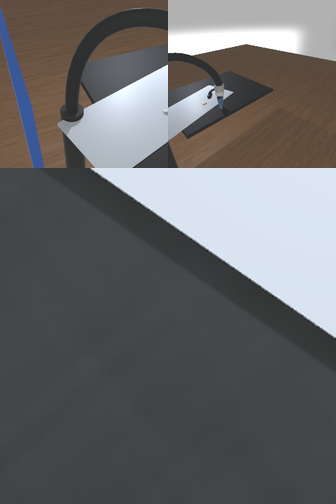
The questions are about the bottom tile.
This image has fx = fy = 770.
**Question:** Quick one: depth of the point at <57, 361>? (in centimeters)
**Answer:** Its depth is about 10.1 centimeters.

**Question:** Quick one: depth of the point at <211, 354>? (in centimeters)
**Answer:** Its depth is about 10.4 centimeters.

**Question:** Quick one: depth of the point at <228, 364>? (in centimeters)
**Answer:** Its depth is about 10.4 centimeters.

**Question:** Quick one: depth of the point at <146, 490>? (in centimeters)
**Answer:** Its depth is about 10.6 centimeters.

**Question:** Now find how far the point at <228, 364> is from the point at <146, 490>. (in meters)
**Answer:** approx 0.021 meters

